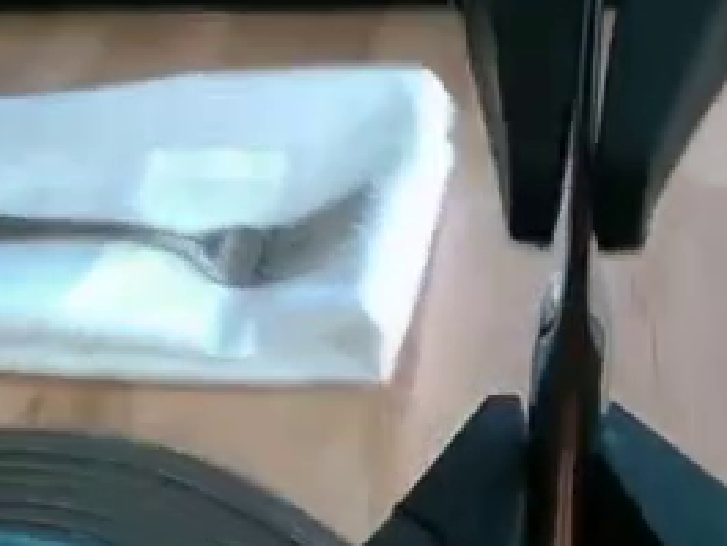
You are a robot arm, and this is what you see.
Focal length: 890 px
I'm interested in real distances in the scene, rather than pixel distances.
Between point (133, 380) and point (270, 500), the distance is 6.8 cm.
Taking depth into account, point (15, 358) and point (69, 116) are 10.7 cm apart.
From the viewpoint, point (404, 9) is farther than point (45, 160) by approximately 5.6 cm.
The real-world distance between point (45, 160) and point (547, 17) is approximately 31.1 cm.
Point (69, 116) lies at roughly 36.0 cm from the camera.
